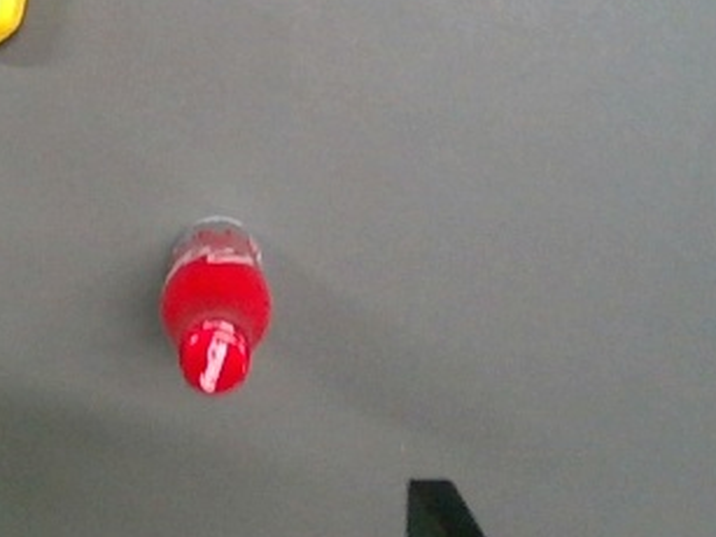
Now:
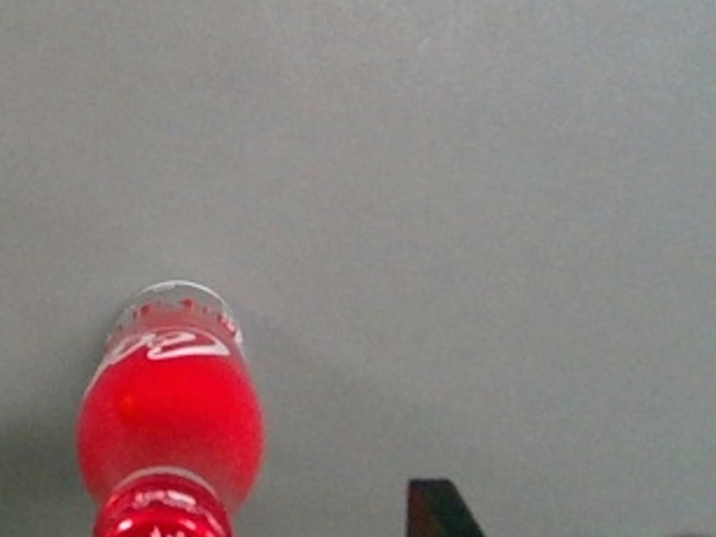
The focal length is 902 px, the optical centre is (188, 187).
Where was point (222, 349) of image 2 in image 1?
[250, 258]
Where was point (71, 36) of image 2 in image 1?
[163, 47]
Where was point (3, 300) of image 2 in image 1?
[104, 220]
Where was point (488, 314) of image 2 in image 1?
[430, 256]
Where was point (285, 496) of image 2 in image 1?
[282, 367]
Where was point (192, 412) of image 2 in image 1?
[231, 289]
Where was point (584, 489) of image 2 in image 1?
[486, 380]
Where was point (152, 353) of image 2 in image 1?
[209, 257]
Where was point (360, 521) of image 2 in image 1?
[331, 388]
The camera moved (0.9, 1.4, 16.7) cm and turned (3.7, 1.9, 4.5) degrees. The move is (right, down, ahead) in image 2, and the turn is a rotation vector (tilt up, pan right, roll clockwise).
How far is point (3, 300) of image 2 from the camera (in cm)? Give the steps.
In image 1: (104, 220)
Lens distortion: small
With the camera's turn undone = (104, 220) rotated by (-3.7, -1.9, -4.5) degrees = (78, 286)
Shift in x = 78 - 3 = 75 px
Pixels from centre = 78 - 188 = -110 px
Depth = (focal length * move right - pixels from centre * move ahead) / shift = (902 * 0.9 - (-110) * 16.7) / 75 = (811.8 - (-1837)) / 75 = 2648.8 / 75 = 35.3 cm
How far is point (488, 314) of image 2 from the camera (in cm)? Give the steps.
In image 1: (430, 256)
Lens distortion: small
With the camera's turn undone = (430, 256) rotated by (-3.7, -1.9, -4.5) degrees = (407, 296)
Shift in x = 407 - 488 = -81 px
Pixels from centre = 407 - 188 = 219 px
Depth = (focal length * move right - pixels from centre * move ahead) / shift = (902 * 0.9 - 219 * 16.7) / (-81) = (811.8 - 3657.3) / (-81) = -2845.5 / (-81) = 35.1 cm
